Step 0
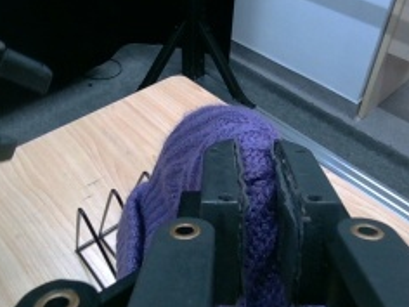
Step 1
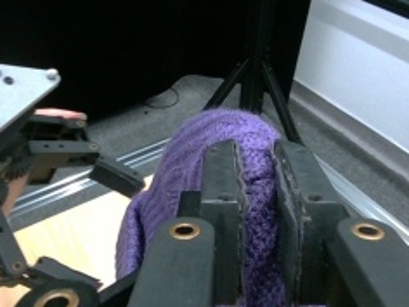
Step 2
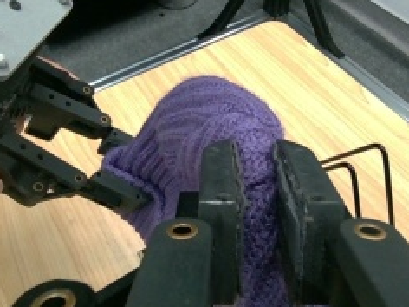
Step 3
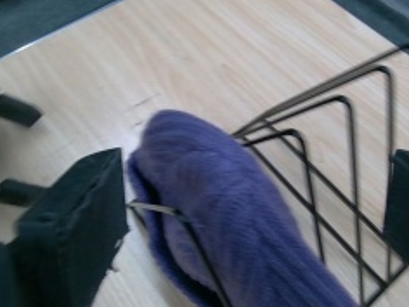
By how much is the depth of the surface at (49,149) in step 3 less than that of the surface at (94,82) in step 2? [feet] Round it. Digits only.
3
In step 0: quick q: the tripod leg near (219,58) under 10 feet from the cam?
yes
